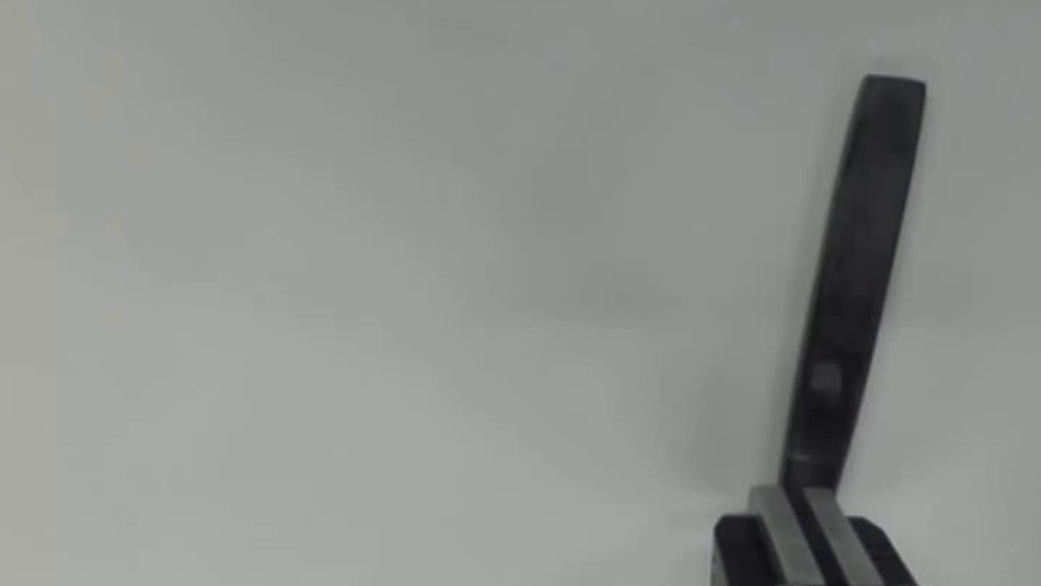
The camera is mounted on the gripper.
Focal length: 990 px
Q: how long is the thing, the knife at pixel (x=857, y=258)
[cm] Tell me briefly.
A: Probably 6.6 centimetres.
Q: What's the knife at pixel (x=857, y=258)'s width? [cm] Tell me briefly.
A: Best guess: 1.2 centimetres.
Q: Could you estimate how far the knife at pixel (x=857, y=258) is from the camera? [cm] Tell me briefly.
A: 15.8 centimetres or so.
